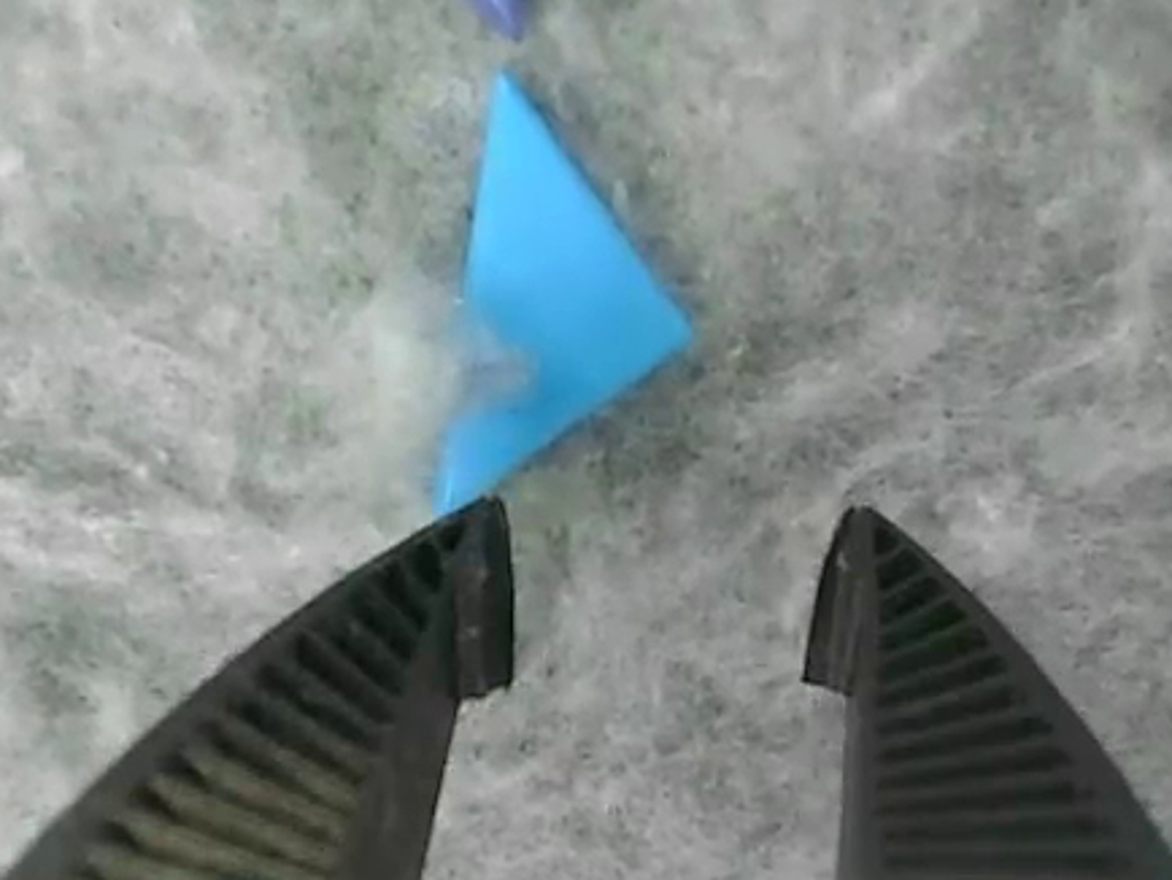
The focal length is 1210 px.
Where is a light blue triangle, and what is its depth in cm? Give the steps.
Position in the image: (563, 290)
Opposite edges: (464, 294), (689, 323)
Apparent size = √((689 − 464)² + (323 − 294)²) = 227 px
Actual size ≈ 2.4 cm
Distance from the camera = focal length × actual size ÷ apparent size = 1210 × 2.4 ÷ 227 = 12.8 cm
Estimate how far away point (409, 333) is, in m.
0.13
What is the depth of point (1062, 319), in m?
0.14
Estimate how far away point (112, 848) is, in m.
0.08
